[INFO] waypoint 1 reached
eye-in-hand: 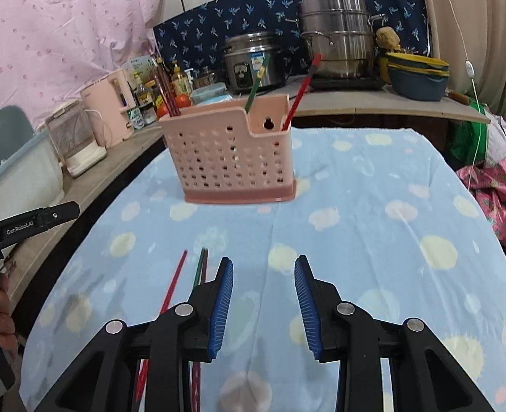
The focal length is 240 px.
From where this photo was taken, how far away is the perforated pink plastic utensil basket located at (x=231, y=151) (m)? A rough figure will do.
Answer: 0.31 metres
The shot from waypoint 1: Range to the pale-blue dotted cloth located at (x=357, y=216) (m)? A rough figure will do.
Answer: 0.29 metres
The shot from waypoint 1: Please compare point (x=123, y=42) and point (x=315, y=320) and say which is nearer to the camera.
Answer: point (x=315, y=320)
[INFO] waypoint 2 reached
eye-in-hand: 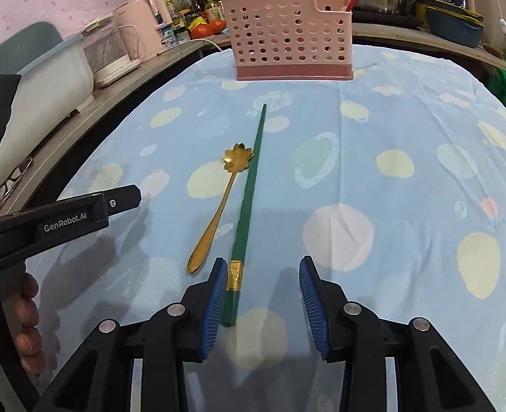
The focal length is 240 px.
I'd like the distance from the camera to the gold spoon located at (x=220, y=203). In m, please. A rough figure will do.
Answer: 0.18 metres
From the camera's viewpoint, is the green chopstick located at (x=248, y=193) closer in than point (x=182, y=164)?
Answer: yes
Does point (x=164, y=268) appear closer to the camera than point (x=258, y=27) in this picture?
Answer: yes
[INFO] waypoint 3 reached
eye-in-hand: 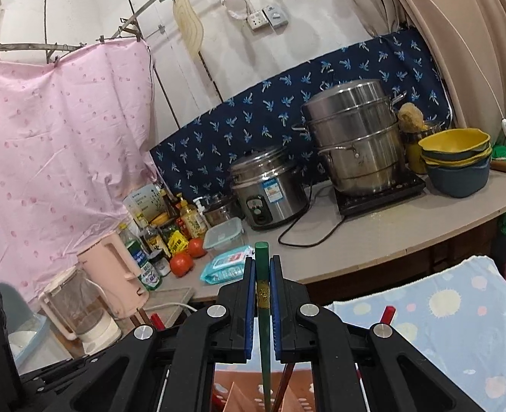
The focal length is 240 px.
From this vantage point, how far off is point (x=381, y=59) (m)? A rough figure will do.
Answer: 0.74 metres
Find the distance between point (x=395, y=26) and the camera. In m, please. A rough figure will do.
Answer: 0.66 metres
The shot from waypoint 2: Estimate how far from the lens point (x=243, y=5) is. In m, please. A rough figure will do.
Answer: 0.24 metres
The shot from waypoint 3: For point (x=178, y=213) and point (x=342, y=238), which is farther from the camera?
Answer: point (x=178, y=213)
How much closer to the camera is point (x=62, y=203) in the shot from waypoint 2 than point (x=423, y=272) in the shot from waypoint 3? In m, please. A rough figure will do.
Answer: 0.46 metres
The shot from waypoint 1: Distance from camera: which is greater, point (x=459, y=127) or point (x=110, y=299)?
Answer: point (x=459, y=127)
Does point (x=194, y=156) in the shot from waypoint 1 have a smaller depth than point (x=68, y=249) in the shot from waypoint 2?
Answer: no
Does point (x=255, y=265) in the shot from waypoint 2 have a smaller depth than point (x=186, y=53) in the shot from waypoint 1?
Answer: yes
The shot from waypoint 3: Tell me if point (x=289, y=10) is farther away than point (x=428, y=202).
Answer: yes
